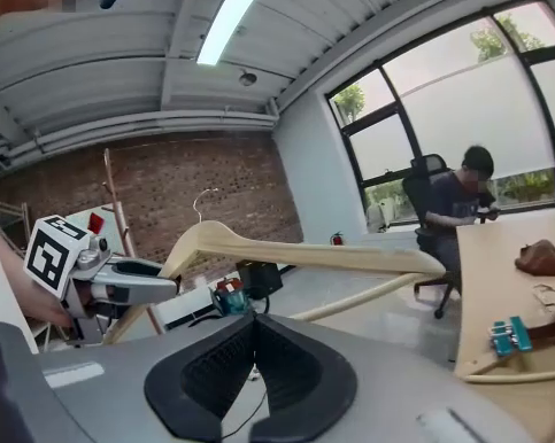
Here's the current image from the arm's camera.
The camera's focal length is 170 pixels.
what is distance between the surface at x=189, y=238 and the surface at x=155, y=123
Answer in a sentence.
They're about 234cm apart.
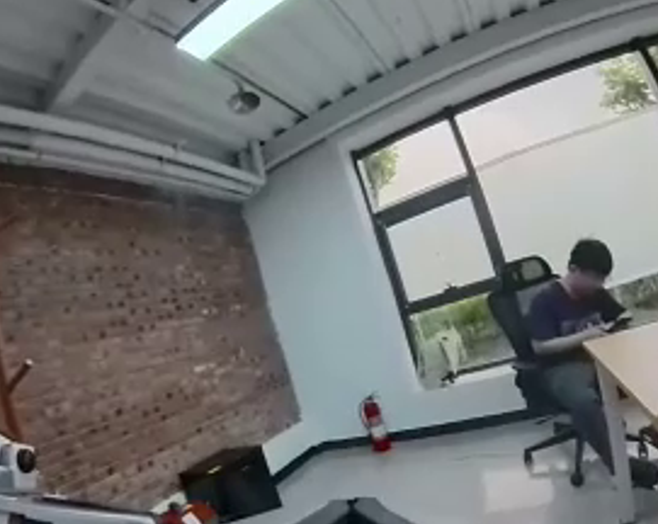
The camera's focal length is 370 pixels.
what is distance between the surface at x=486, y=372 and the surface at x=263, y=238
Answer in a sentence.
They're about 232cm apart.
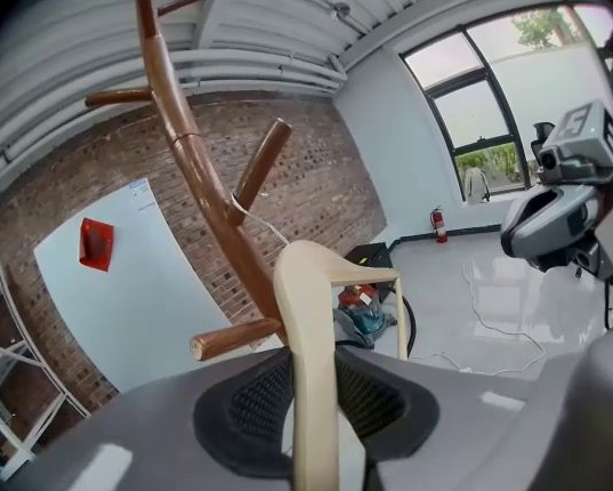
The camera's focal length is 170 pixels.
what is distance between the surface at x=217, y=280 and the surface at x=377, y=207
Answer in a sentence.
They're about 233cm apart.
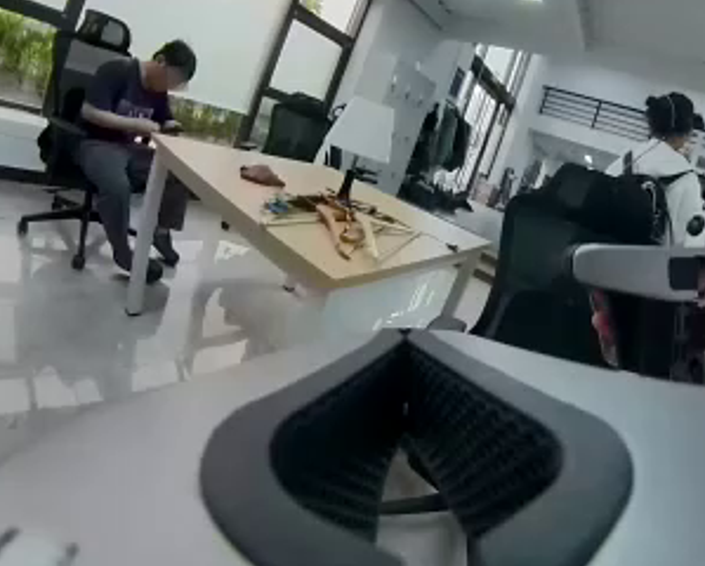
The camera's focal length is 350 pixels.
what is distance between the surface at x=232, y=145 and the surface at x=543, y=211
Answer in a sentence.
They're about 298cm apart.
